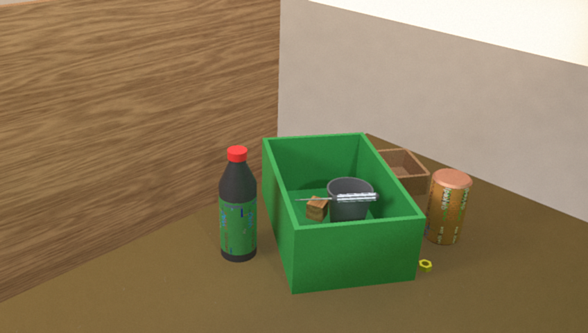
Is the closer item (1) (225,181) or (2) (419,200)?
(1) (225,181)

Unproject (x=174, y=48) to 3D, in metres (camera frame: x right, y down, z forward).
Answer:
(-0.274, -0.269, 1.223)

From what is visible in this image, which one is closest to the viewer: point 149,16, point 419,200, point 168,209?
point 419,200

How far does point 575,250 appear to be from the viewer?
3.067 feet

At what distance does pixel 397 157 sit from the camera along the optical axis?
116.2 centimetres

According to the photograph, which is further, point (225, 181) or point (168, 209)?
point (168, 209)

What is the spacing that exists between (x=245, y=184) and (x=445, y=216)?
0.346m

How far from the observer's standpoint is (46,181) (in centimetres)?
111.5

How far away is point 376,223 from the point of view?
2.554ft

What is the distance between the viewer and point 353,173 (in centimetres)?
108.1

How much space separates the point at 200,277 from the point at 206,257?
0.159 feet

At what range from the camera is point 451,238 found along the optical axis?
923mm

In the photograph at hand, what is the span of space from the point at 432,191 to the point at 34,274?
0.870 metres

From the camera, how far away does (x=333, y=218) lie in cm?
93.7

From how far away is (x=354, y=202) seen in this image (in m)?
0.895

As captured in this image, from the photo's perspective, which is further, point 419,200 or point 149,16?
point 149,16

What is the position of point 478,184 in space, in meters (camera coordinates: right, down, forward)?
(0.389, 0.039, 1.125)

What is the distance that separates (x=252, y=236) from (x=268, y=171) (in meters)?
0.145

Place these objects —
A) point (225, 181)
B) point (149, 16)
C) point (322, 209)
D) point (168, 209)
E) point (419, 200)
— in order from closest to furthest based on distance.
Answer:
point (225, 181) → point (322, 209) → point (419, 200) → point (149, 16) → point (168, 209)

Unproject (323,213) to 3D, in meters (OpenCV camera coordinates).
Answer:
(0.054, 0.085, 0.975)

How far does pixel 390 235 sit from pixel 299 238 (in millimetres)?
140

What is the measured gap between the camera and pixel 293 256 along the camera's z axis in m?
0.776

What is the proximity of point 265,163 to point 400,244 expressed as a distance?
30.4cm
